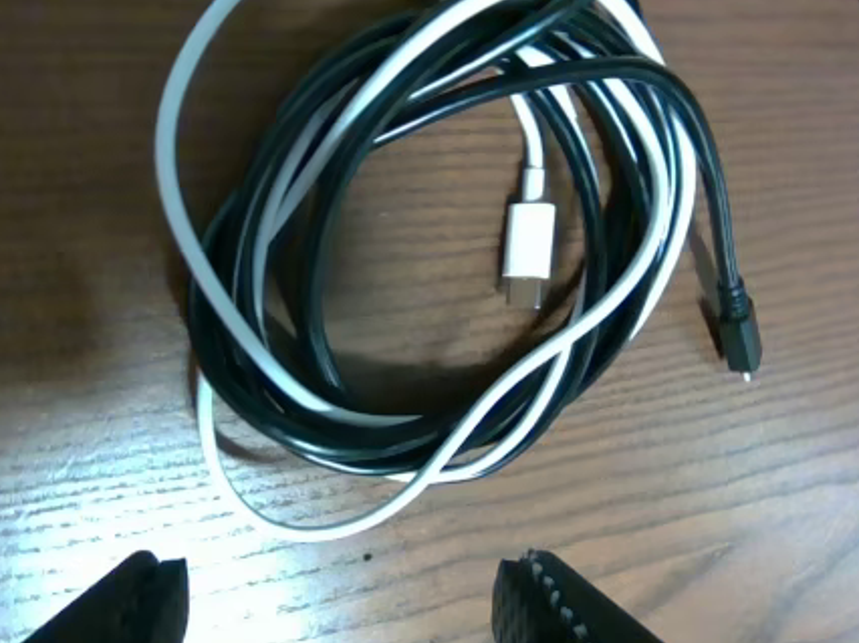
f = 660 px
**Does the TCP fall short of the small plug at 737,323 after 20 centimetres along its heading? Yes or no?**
No

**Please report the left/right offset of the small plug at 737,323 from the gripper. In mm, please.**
Right 107 millimetres

